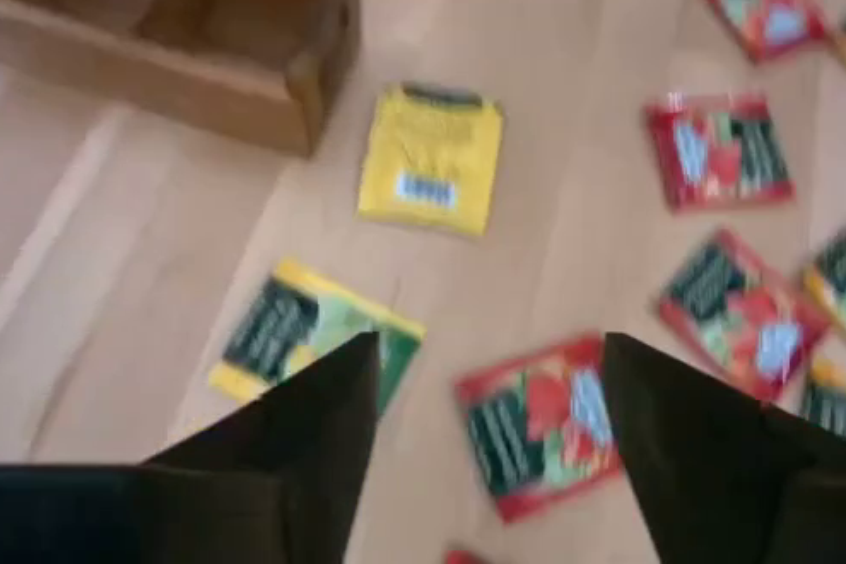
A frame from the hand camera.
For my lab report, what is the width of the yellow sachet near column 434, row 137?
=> Looks like 6 cm.
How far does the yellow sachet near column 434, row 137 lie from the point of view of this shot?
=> 29 cm or so.
